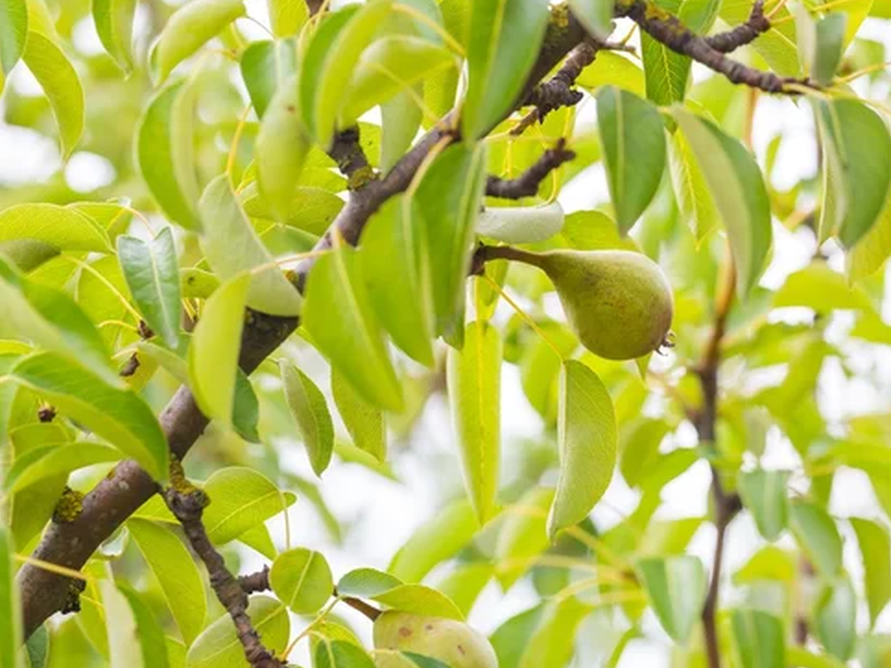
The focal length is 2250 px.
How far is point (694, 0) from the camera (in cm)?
78.0
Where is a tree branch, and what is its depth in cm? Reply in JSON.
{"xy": [257, 347], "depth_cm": 75.6}
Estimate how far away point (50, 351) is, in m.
0.673
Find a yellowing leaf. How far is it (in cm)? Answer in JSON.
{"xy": [582, 445], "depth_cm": 80.7}
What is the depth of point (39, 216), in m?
0.801
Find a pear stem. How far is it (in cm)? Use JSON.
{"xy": [510, 255], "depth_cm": 79.3}
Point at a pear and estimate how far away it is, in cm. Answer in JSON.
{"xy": [607, 298], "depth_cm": 79.3}
